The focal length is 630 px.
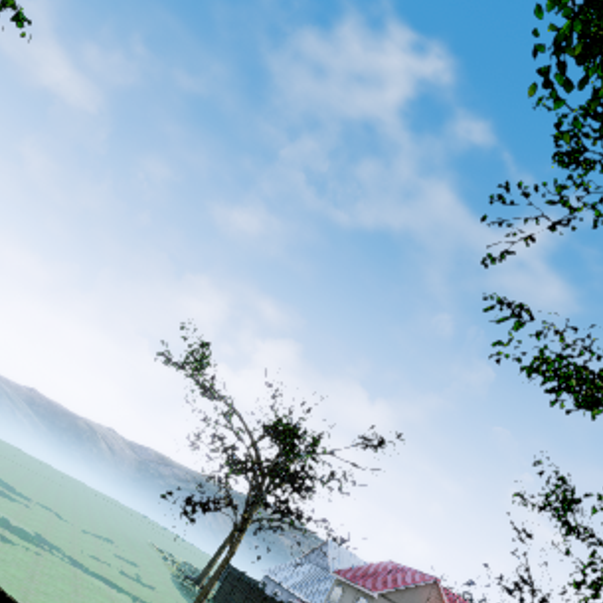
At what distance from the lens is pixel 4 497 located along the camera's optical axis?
146ft

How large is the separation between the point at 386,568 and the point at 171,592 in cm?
1852

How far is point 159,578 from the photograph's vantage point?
47.4m

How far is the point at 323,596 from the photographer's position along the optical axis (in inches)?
2291

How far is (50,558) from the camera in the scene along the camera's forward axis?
30526 millimetres

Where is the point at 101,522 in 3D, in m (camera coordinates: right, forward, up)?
(-18.92, 65.57, -22.02)

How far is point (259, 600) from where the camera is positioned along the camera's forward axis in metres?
43.8

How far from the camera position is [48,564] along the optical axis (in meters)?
28.8

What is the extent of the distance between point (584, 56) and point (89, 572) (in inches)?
1310

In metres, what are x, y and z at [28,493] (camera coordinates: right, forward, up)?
(-21.39, 54.78, -15.69)

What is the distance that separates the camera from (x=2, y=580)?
21.9 metres

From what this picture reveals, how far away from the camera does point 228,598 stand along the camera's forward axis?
4949cm

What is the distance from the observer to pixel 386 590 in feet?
151

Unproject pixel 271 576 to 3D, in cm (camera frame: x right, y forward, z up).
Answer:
(-259, 6948, -3009)
